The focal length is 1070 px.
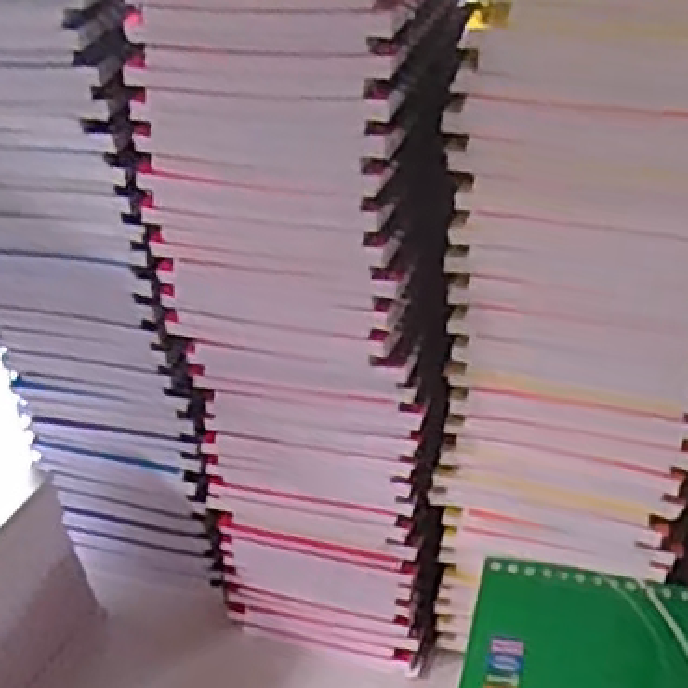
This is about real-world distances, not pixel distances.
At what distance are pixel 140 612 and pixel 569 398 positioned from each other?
234mm

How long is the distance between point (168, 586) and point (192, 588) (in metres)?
0.012

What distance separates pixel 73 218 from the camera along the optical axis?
0.389m

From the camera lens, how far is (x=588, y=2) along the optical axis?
32.3cm

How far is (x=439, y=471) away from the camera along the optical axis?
0.409 meters

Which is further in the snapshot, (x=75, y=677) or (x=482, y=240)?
(x=75, y=677)

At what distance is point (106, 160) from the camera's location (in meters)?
0.372

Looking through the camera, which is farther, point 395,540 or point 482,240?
point 395,540

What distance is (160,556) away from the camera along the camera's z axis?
1.612ft

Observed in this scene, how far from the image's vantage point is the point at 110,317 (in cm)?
41.5

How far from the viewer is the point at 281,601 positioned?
1.553ft

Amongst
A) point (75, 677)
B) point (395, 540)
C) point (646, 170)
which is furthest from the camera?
point (75, 677)

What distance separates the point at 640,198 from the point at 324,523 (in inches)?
7.17

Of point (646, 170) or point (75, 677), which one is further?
point (75, 677)

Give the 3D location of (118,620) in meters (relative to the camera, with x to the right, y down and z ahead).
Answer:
(-0.107, 0.130, 0.488)

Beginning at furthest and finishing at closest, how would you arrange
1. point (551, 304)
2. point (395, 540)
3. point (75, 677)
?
point (75, 677), point (395, 540), point (551, 304)

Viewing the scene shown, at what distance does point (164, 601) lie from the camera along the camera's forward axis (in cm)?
49.2

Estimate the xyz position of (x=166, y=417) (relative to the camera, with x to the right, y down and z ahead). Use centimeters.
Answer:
(-7.4, 3.1, 44.3)

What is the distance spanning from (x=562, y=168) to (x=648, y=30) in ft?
0.142

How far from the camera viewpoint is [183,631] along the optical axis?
1.596 ft

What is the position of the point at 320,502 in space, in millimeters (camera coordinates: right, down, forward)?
(-9, 64, 427)

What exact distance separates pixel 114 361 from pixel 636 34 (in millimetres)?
228

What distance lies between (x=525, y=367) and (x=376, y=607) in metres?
0.137
